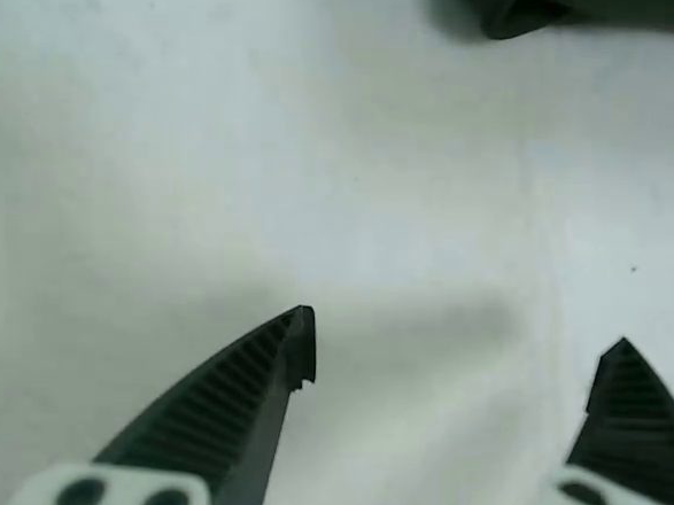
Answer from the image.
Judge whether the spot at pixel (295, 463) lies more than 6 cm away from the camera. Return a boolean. True
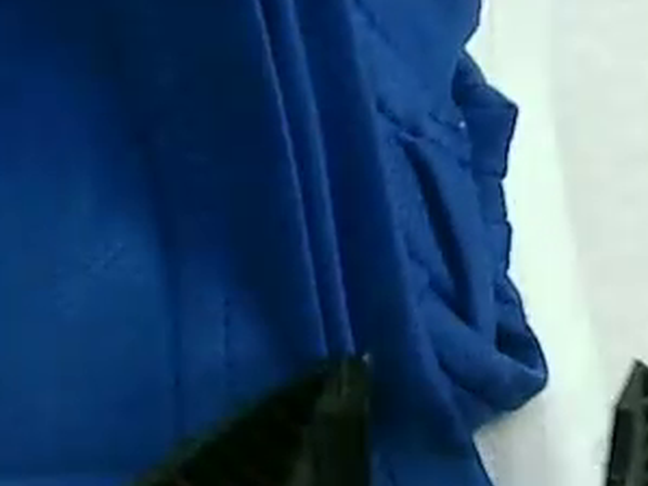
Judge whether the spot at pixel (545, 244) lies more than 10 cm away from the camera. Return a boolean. True
